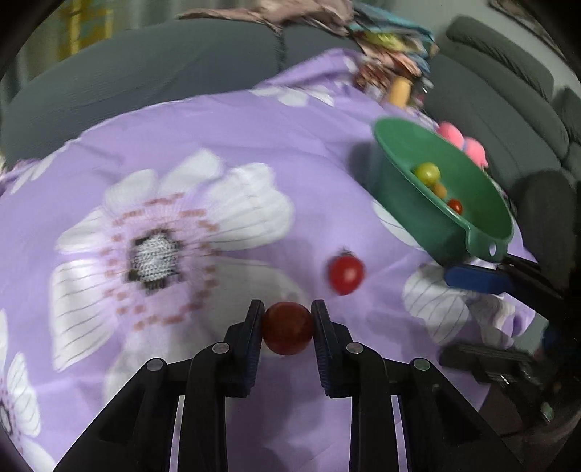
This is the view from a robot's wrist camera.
> checking depth order, the red tomato at x=288, y=329 or the green bowl at x=399, y=145 nearer the camera?
The red tomato sits closer.
> checking depth order, the purple flowered cloth at x=189, y=120 or the spot at x=108, y=282 nearer the camera?
The spot at x=108, y=282 sits closer.
> checking depth order, the spot at x=235, y=418 or the spot at x=391, y=272 nearer the camera?
The spot at x=235, y=418 sits closer.
> checking depth order, the spot at x=201, y=310 or the spot at x=279, y=190 nearer the camera?
The spot at x=201, y=310 sits closer.
